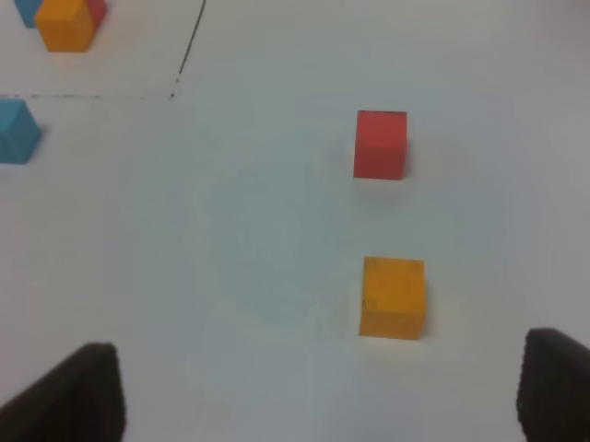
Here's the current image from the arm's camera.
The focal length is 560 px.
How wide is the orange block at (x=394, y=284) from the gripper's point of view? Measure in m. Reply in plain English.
I'd put it at 0.039 metres.

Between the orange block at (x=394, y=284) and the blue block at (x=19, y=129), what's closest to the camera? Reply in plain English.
The orange block is closer.

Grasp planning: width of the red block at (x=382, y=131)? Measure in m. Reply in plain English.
Something like 0.039 metres.

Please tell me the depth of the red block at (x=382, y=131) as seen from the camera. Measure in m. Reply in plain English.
Estimated at 0.445 metres.

